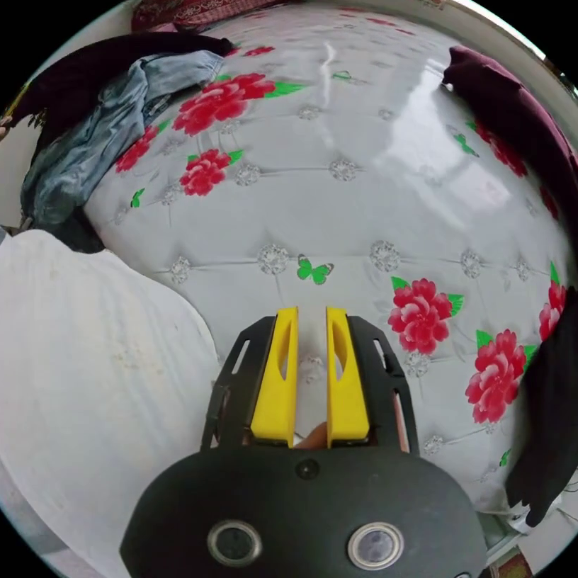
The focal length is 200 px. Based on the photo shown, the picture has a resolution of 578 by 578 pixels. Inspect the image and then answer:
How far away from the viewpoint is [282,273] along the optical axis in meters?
0.20

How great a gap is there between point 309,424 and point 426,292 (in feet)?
0.60

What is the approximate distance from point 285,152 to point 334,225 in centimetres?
11.3

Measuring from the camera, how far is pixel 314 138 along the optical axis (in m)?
0.21

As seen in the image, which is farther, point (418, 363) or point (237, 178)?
point (237, 178)

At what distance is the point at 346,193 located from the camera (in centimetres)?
19.8

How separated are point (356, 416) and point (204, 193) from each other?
26.4 cm

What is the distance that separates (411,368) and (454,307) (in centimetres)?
8.2

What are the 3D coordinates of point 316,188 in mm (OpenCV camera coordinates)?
(29, -109, 202)

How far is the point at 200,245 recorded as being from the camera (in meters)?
0.21

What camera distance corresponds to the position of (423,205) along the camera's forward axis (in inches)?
7.25

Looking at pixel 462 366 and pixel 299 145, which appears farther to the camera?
pixel 299 145

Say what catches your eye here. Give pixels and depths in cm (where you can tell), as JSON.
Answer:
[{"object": "black garment", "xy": [93, 60]}, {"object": "bare flowered bed cover", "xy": [355, 202], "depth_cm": 19.5}, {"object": "dark maroon garment", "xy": [518, 124]}]

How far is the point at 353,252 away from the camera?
7.49 inches

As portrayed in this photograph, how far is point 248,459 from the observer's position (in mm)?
41

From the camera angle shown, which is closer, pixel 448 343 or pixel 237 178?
pixel 448 343

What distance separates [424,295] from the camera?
0.18m

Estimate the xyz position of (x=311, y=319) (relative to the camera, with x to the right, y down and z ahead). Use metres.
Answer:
(0.021, 0.029, 0.188)
